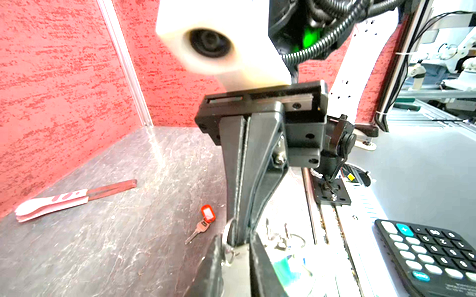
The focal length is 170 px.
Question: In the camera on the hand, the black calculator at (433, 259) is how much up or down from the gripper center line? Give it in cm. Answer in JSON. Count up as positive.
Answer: {"up_cm": -15.6}

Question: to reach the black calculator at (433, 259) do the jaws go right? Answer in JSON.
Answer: {"answer": true}

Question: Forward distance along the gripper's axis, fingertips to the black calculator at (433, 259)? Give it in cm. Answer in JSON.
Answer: {"answer_cm": 8.4}

